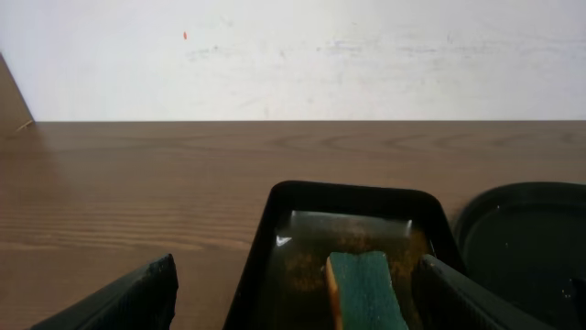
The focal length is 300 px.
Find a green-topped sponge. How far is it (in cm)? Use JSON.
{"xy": [363, 299], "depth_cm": 23.2}
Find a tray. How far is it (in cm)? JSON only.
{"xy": [324, 218], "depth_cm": 35.5}
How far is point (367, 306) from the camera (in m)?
0.226
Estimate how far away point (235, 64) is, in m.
0.539
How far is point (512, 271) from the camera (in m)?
0.289
